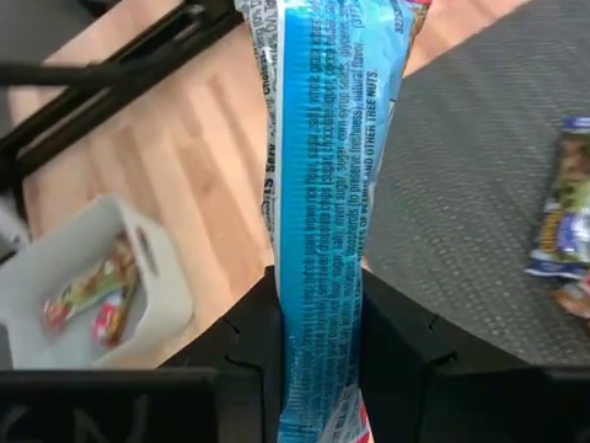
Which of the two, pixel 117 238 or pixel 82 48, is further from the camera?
pixel 82 48

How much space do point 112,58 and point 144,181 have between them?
7.60 inches

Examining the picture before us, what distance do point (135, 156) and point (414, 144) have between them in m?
0.33

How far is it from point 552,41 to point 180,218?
0.40 meters

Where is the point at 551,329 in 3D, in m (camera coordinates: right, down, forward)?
(0.191, 0.080, 0.300)

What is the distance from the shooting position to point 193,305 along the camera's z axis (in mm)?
407

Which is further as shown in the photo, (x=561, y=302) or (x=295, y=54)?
(x=561, y=302)

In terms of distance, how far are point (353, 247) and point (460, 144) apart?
32.4 cm

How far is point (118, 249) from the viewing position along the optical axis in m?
0.42

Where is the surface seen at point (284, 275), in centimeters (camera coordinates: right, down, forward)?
(-0.2, 1.0, 7.7)

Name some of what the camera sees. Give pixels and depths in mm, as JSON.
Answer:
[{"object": "blue-wrapped granola bar", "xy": [318, 183], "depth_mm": 74}]

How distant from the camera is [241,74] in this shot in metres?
0.47

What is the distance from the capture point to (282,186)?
0.07 metres

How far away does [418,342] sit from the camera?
65 mm

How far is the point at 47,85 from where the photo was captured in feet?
1.50

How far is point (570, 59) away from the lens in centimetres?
35.1

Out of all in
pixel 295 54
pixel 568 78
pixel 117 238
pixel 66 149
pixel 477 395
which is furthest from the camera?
pixel 66 149

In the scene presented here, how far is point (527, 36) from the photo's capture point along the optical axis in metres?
0.37
